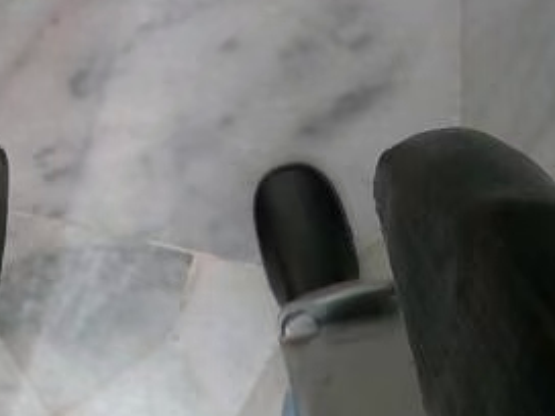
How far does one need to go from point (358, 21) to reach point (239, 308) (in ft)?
0.81

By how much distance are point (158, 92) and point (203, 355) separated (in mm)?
218

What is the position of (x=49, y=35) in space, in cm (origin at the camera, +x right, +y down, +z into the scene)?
(-18.7, -14.1, 65.3)

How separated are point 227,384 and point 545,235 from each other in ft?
2.10

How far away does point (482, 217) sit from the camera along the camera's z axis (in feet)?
0.27

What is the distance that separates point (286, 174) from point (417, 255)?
567 mm

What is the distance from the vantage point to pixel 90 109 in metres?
0.66

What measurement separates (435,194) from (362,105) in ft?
1.89

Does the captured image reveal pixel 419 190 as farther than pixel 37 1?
No

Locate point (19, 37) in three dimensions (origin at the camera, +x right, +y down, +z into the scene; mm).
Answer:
(-213, -140, 654)

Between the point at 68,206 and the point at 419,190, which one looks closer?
the point at 419,190

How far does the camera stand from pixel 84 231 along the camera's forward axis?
0.68m

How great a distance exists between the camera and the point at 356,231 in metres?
0.67

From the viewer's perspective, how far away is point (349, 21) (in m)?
0.65

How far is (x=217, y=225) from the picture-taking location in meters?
0.68

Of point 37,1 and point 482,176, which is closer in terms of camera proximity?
point 482,176

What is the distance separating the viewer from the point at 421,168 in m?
0.10

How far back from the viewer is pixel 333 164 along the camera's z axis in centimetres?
66.5

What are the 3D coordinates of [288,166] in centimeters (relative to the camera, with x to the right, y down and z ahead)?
(0.7, -3.3, 66.4)

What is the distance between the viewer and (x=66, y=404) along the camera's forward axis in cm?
70.3

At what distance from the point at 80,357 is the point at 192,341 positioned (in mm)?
97
